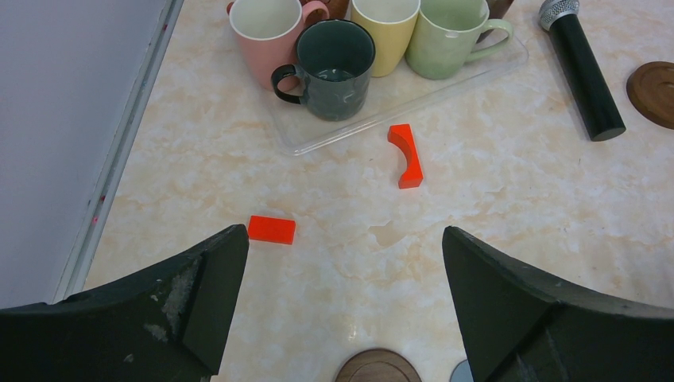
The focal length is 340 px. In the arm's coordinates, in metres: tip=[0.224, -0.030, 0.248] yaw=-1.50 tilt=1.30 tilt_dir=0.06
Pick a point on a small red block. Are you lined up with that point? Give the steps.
Small red block: pixel (273, 230)
Going straight down, the gripper lands at: (337, 301)
Error right in the picture: about -0.073 m
Error up in the picture: about 0.074 m
Picture right, in the arm's axes = (cos(yaw), sin(yaw)) = (cos(-1.50), sin(-1.50)) = (0.071, -0.997)
Picture up, in the arm's axes = (-sin(yaw), cos(yaw)) = (0.997, 0.071)
Move = error right * picture right + error up * picture up = -0.073 * (0.071, -0.997) + 0.074 * (0.997, 0.071) = (0.069, 0.078) m
Goal = tip + move = (0.224, -0.030) + (0.069, 0.078) = (0.293, 0.048) m
Distance to move = sqrt(0.069^2 + 0.078^2) = 0.104 m
Lined up (within 0.02 m)? 0.104 >= 0.02, so no
